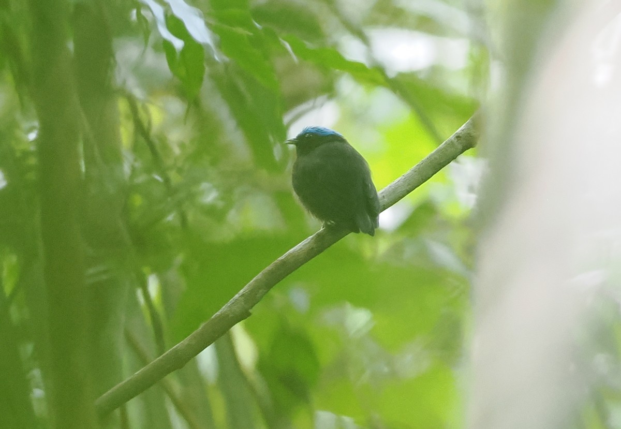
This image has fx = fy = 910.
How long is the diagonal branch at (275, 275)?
Approximately 285 mm

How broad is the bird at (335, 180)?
Approximately 52 mm

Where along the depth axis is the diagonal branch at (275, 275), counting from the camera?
Approximately 559 mm

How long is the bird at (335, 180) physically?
Approximately 86 mm

